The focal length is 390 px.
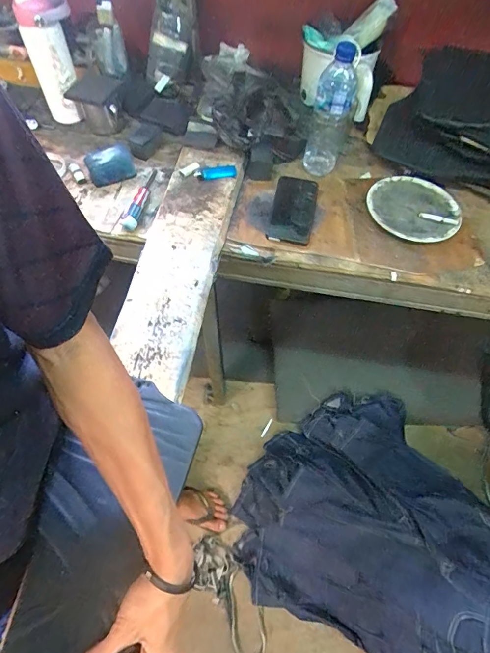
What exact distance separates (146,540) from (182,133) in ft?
2.46

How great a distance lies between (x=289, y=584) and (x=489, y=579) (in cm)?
49.5

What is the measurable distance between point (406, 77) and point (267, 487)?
1.13 m

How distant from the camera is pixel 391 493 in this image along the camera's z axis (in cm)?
107.9

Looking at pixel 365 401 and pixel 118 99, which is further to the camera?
pixel 365 401

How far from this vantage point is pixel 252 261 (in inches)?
27.55

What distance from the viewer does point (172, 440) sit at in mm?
492

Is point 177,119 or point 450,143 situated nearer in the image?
point 450,143

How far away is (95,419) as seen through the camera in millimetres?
365

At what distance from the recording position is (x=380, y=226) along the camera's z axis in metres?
0.71

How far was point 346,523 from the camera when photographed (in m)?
1.07

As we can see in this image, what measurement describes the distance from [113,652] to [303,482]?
880mm

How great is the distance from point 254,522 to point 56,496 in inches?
33.71

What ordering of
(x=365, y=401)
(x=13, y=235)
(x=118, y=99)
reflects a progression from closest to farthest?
(x=13, y=235) → (x=118, y=99) → (x=365, y=401)

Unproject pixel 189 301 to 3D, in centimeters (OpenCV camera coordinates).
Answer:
(-8.6, -3.9, 60.5)

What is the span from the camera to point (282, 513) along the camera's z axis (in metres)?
1.16

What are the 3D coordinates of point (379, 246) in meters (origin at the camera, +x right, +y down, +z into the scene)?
(0.240, -0.142, 0.693)

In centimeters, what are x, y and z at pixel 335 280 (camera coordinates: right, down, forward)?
(16.5, -8.3, 70.8)

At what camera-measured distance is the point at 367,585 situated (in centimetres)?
97.9

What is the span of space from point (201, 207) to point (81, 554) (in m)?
0.55

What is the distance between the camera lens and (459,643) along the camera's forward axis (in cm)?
80.1

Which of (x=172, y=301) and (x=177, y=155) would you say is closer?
(x=172, y=301)

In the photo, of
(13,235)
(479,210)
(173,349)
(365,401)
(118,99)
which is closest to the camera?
(13,235)
